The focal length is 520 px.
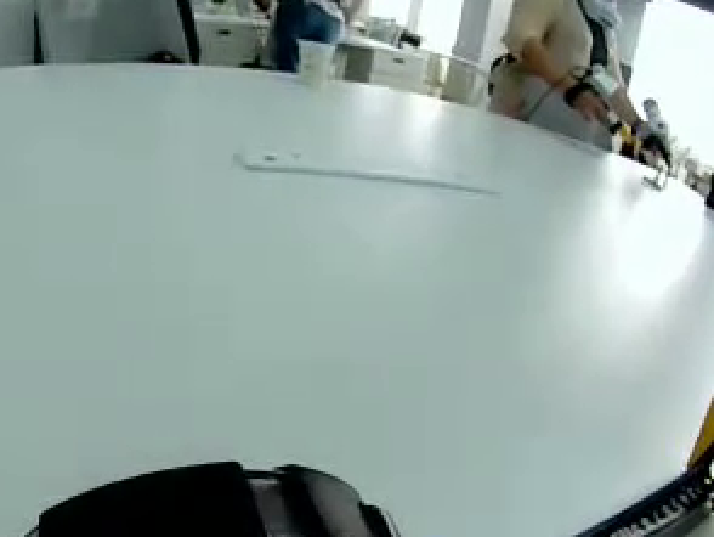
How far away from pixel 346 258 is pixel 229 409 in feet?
0.55

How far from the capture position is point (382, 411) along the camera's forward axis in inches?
9.01

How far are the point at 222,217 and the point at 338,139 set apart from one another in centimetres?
30.9

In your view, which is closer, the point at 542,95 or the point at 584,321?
the point at 584,321

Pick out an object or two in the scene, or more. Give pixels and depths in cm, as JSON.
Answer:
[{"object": "blade", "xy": [620, 533], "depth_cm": 19.6}]

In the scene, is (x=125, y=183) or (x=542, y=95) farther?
(x=542, y=95)

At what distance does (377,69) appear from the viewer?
3306 millimetres

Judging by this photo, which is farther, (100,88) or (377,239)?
(100,88)

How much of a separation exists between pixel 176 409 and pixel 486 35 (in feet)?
19.64

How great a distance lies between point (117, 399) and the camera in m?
0.19

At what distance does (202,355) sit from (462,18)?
6.20 m

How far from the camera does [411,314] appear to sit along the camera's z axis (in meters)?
0.31

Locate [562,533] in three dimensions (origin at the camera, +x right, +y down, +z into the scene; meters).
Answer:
(0.097, 0.108, 0.192)

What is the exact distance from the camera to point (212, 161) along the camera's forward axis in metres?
0.46

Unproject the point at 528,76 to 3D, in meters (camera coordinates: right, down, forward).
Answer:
(0.540, -0.576, 1.423)

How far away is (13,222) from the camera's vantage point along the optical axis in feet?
0.94

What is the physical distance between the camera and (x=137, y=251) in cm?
29.1

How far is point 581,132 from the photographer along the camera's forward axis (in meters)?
1.45
